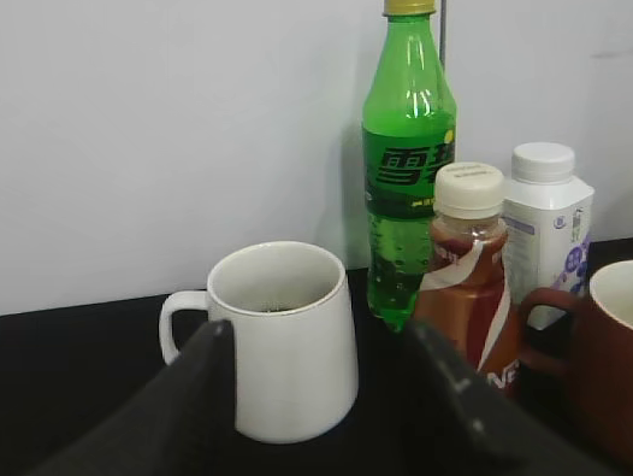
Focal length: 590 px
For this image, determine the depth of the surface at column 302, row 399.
33 cm
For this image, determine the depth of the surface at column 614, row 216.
53 cm
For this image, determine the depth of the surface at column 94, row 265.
47 cm
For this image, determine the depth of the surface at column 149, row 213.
46 cm
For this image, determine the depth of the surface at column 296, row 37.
42 cm
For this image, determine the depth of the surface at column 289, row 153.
45 cm
